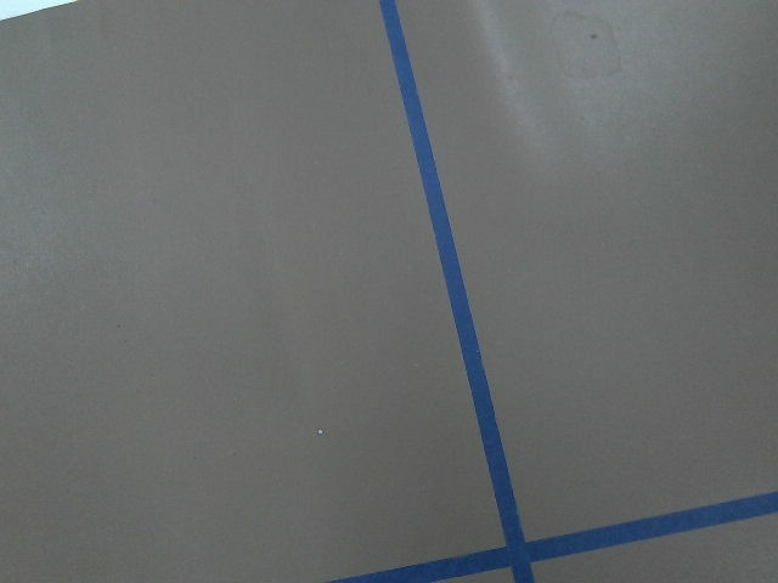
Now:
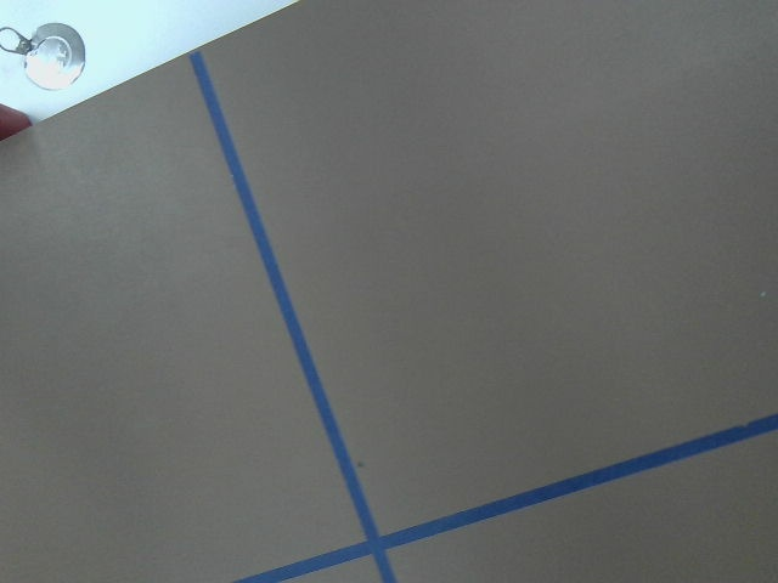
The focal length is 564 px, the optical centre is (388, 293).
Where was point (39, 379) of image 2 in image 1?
out of view
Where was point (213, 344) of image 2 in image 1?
out of view
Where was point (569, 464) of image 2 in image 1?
out of view
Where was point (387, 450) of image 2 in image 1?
out of view
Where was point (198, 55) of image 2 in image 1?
out of view
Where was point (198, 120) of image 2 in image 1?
out of view
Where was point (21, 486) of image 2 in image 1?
out of view
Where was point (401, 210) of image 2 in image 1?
out of view
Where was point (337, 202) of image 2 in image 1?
out of view
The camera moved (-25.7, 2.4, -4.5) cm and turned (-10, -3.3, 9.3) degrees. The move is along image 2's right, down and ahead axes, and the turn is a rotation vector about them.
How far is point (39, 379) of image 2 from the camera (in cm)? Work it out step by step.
Match in image 1: out of view, so can't triangulate
Estimated depth ≈ 45.8 cm
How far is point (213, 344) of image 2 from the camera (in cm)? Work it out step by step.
Match in image 1: out of view, so can't triangulate
Estimated depth ≈ 43.5 cm
